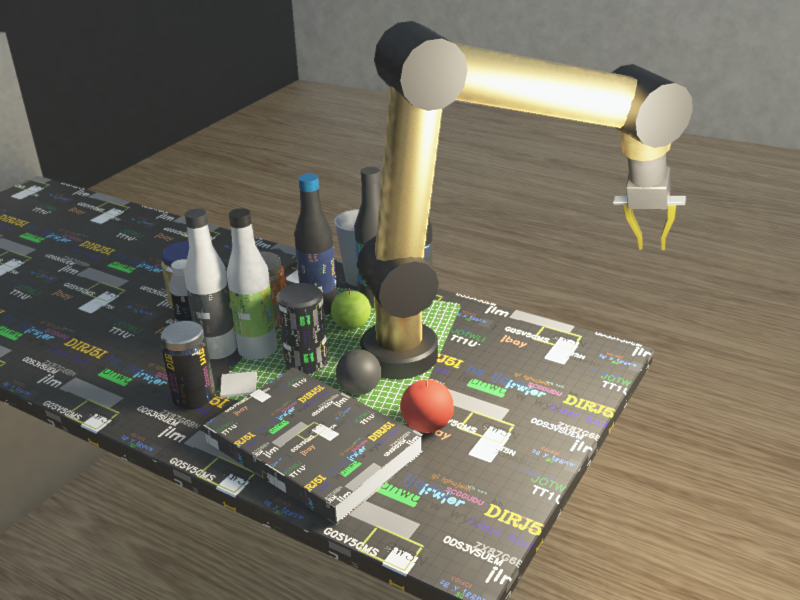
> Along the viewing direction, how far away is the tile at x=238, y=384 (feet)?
4.1
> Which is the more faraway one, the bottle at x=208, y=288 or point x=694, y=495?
point x=694, y=495
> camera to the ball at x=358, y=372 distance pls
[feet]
3.9
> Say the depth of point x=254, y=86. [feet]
15.8
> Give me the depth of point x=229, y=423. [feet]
3.8
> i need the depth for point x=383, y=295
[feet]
3.9
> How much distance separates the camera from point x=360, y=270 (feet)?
4.1
